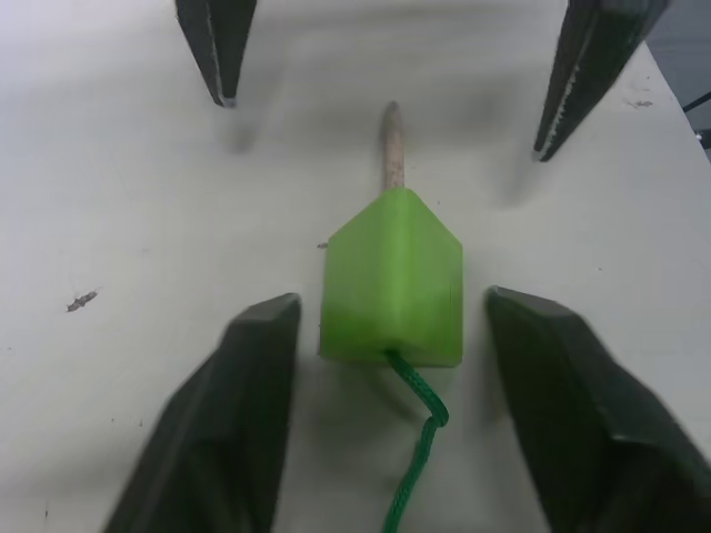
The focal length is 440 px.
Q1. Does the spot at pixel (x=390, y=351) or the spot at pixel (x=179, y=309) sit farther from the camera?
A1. spot at pixel (x=179, y=309)

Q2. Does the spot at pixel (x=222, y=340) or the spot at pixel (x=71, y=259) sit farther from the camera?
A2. spot at pixel (x=71, y=259)

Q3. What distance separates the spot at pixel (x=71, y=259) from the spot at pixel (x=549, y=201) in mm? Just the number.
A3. 121

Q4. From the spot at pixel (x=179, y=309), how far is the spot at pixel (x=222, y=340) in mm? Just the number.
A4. 35

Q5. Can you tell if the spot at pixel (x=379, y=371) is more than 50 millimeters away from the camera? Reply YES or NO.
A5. YES

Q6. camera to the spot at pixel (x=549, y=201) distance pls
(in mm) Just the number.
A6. 109

